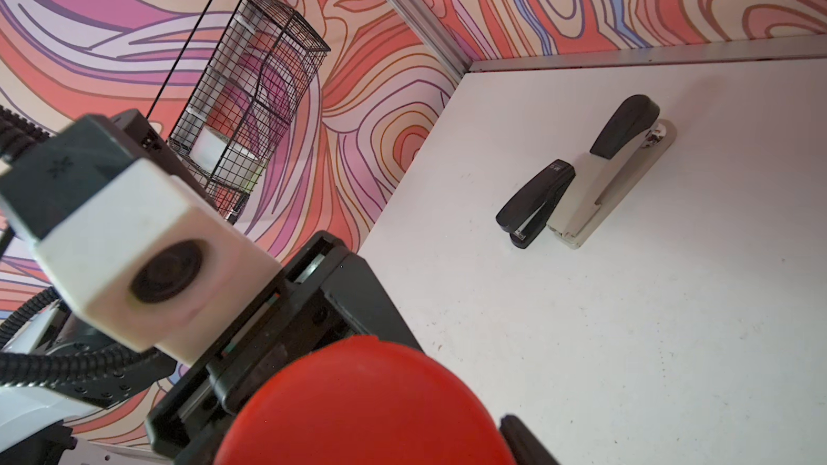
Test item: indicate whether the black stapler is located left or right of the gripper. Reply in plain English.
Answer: Looks like right.
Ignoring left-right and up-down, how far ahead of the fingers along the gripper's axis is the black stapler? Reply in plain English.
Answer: 12.7 inches from the fingertips.
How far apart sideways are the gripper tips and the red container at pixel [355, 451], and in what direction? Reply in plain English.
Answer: Looks like 0.2 inches left.
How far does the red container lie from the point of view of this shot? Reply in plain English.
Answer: Approximately 3.0 inches.
